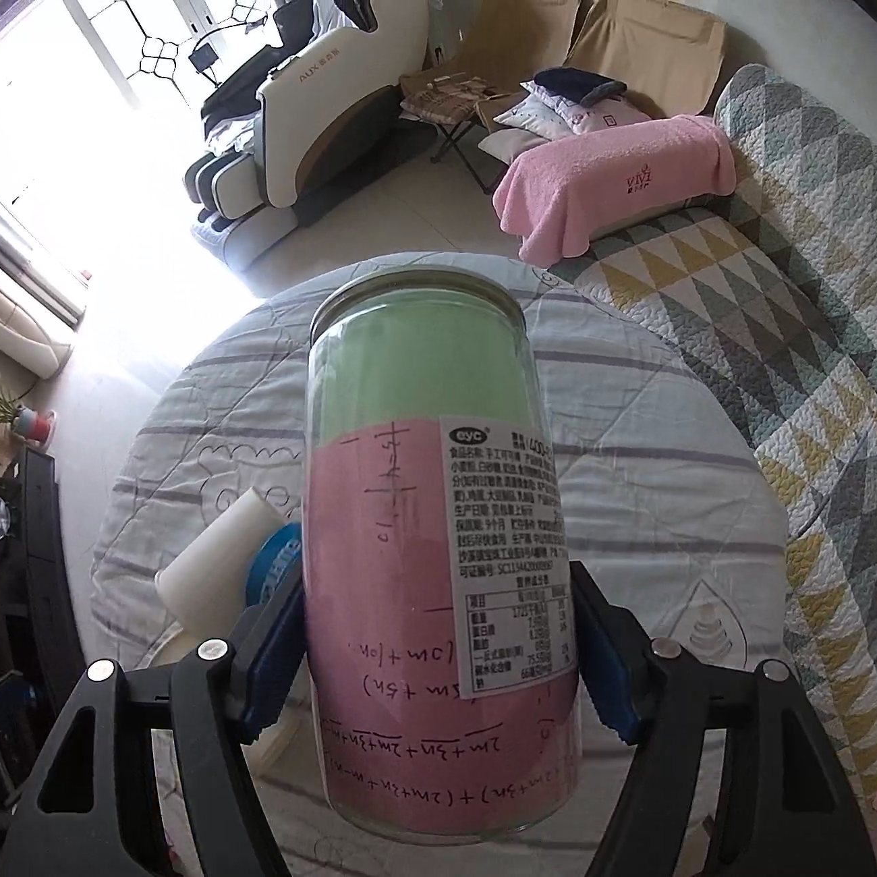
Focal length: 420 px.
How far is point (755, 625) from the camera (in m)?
0.191
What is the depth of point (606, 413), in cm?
25.5
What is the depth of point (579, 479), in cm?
24.4
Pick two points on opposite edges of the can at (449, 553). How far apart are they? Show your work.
Physical size: about 5.9 cm
Edges: (305, 566), (565, 544)
Size in the image = sqrt((565 - 305)^2 + (566 - 544)^2) = 261 px
